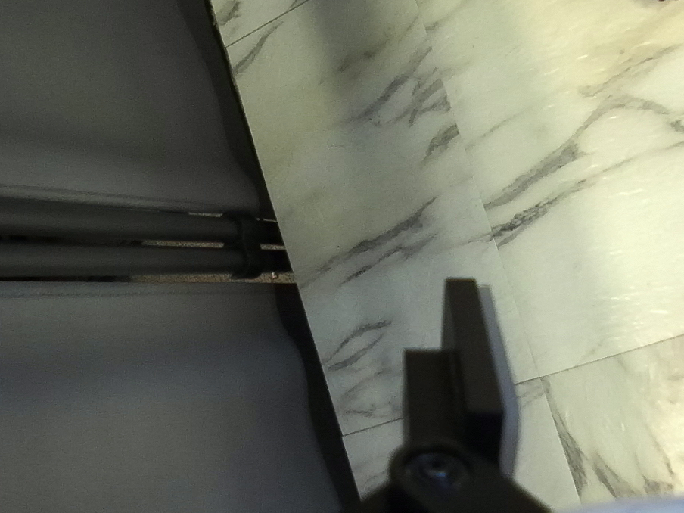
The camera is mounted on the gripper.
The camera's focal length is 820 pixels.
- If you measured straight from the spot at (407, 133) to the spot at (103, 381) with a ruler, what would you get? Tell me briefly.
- Somewhere around 260 millimeters.
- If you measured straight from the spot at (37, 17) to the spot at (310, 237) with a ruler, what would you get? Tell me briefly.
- Somewhere around 226 millimeters.
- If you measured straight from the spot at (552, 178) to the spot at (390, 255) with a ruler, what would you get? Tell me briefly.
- Somewhere around 124 millimeters.
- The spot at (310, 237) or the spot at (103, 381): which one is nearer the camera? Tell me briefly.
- The closer one is the spot at (103, 381).
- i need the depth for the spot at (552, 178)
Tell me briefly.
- Around 518 millimeters.
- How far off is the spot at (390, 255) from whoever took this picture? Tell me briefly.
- 572 millimeters or so.
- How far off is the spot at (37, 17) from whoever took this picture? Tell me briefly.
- I'd say 525 millimeters.
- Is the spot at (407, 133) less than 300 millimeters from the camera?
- no
